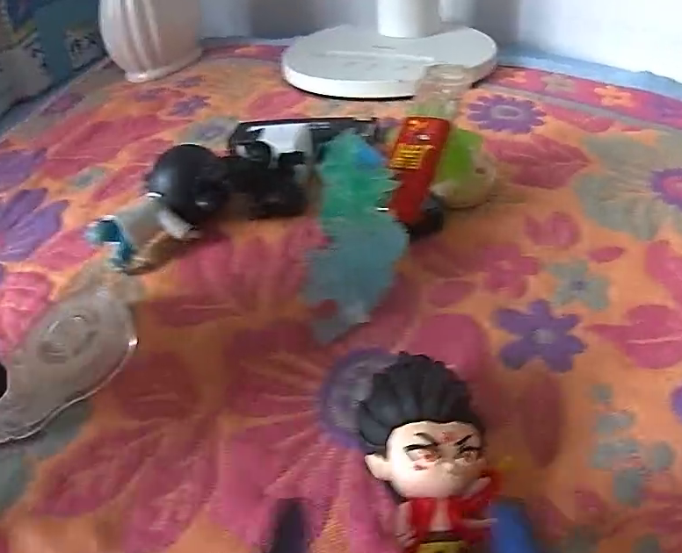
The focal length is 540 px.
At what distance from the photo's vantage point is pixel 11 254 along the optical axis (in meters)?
0.26

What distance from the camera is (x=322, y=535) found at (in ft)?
0.43

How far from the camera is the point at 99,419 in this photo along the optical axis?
0.17 metres

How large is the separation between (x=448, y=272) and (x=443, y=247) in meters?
0.02

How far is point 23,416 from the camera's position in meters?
0.17

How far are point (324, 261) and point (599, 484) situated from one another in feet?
0.39

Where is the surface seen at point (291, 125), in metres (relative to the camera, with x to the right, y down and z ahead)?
(-0.025, -0.076, 0.262)

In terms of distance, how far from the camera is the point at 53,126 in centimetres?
39.5

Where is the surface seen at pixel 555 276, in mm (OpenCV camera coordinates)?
(82, -2, 198)

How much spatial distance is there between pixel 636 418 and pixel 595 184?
0.455 ft

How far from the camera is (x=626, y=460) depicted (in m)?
0.14

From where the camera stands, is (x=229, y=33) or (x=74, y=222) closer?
(x=74, y=222)

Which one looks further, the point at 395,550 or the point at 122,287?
the point at 122,287

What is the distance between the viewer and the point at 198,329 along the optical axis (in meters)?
0.20

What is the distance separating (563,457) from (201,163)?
18.8 centimetres

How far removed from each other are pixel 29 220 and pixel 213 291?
0.539ft

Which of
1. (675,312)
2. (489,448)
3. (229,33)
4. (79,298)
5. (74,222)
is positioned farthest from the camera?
(229,33)

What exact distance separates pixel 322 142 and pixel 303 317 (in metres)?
0.12

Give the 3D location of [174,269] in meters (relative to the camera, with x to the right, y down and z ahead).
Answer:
(-0.072, -0.005, 0.228)

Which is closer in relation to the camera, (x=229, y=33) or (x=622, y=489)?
(x=622, y=489)

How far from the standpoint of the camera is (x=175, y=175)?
0.23 meters

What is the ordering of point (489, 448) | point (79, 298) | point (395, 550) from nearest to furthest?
point (395, 550)
point (489, 448)
point (79, 298)

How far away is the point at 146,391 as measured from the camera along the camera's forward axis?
0.18m
